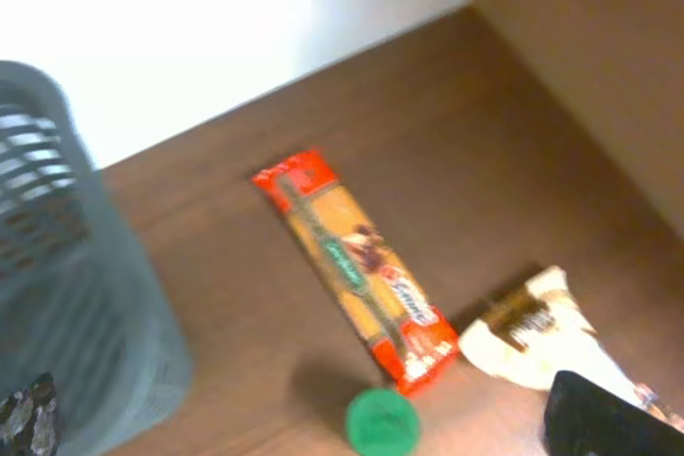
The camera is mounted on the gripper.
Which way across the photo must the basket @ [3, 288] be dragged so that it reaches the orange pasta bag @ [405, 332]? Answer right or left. right
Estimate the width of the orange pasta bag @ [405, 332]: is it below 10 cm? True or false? True
